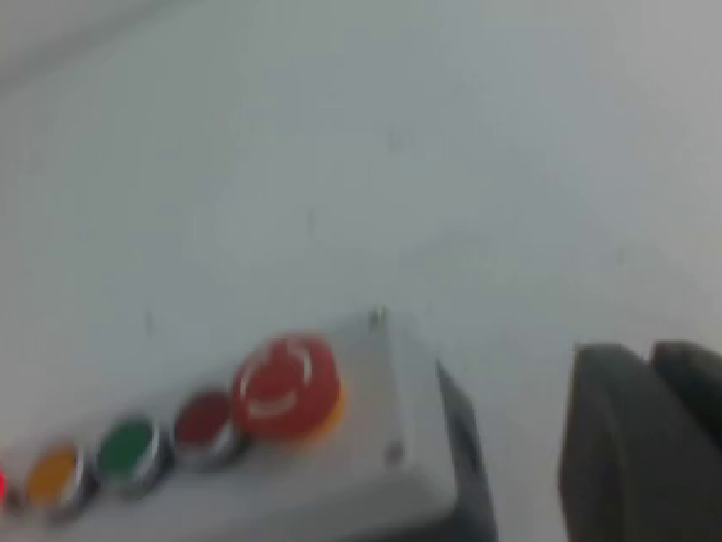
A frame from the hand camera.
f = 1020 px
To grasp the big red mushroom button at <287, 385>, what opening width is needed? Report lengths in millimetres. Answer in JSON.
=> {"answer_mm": 36}
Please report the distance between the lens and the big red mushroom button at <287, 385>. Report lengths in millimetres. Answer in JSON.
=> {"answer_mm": 324}
